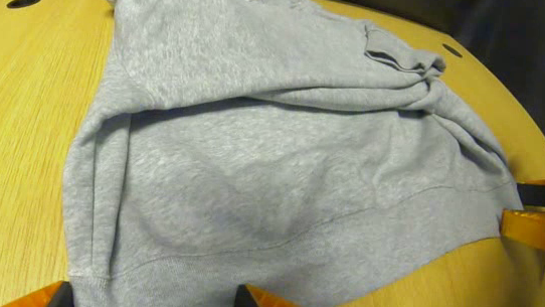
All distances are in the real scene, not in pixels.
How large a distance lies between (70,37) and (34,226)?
24.1cm

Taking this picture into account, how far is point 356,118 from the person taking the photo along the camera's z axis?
0.919 feet

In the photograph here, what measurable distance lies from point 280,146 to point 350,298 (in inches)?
4.76

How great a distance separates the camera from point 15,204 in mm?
132

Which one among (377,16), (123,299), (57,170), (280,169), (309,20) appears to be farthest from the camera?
(377,16)

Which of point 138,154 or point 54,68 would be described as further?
point 54,68

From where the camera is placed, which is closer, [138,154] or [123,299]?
[123,299]

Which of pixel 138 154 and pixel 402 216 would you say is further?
pixel 402 216

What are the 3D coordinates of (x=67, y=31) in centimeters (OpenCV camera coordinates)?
(-20.5, -15.6, 27.1)

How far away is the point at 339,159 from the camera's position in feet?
0.730

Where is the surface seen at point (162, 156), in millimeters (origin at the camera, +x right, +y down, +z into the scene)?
(-64, 2, 180)

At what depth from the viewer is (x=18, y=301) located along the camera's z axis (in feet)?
0.282

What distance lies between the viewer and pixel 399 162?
10.06 inches

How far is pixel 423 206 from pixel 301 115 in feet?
0.415

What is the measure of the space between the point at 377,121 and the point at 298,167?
121 millimetres

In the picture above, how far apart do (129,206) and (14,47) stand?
249 mm

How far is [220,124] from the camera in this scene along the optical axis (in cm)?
22.1

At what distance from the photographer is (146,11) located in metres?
0.253

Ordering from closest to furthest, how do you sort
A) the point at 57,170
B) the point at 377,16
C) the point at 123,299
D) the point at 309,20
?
1. the point at 123,299
2. the point at 57,170
3. the point at 309,20
4. the point at 377,16

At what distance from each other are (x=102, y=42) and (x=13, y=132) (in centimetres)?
15.1

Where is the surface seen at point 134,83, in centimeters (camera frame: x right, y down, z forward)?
(-9.3, -5.7, 20.3)

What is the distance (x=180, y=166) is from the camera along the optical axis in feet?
0.588

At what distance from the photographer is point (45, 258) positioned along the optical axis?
121 millimetres
